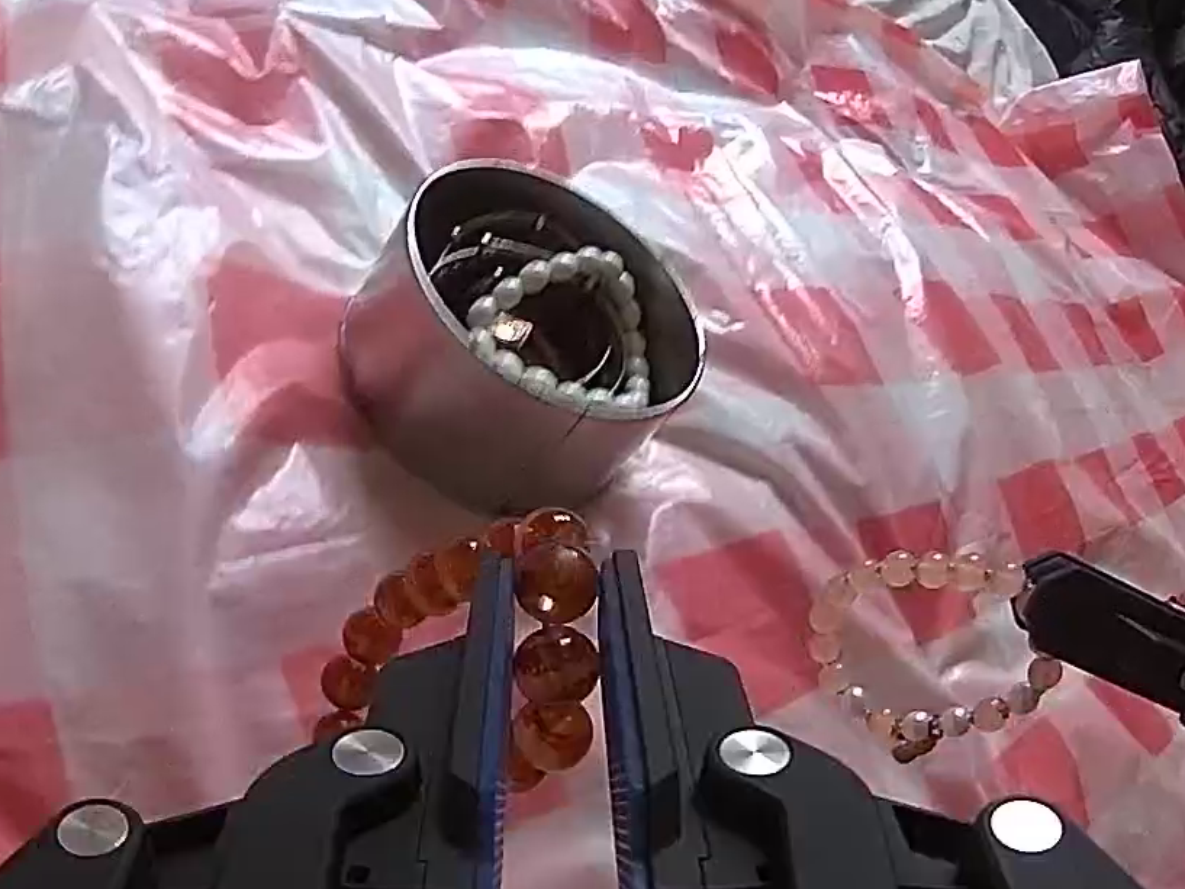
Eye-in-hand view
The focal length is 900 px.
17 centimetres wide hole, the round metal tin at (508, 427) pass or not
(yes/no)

Yes

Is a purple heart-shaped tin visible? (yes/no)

No

